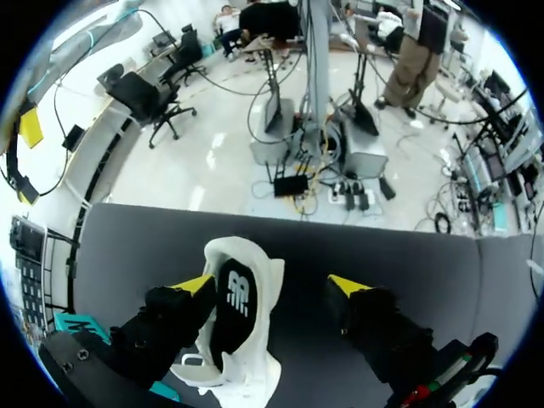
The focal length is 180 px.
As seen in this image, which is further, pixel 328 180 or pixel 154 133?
pixel 154 133

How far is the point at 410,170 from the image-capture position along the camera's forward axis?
1062 millimetres

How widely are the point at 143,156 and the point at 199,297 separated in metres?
2.249

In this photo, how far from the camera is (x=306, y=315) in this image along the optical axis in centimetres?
22.3

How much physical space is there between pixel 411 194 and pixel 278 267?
124.7cm

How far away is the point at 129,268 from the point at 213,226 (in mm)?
248

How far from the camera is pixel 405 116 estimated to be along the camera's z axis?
1.281 m

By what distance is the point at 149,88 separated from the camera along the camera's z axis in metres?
1.059

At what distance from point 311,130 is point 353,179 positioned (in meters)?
0.367

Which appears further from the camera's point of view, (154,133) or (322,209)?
(154,133)

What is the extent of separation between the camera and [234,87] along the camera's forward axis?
184.4 centimetres

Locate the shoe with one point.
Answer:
[247,341]

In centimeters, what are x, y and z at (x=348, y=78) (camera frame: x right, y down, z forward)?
(95.9, -163.7, 167.1)

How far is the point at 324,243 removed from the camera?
0.261 metres

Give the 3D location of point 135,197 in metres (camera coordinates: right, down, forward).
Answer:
(-1.377, -0.112, 1.419)

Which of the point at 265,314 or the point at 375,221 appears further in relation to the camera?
the point at 375,221

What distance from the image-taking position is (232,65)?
2.219m

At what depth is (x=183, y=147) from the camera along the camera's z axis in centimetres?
152.6
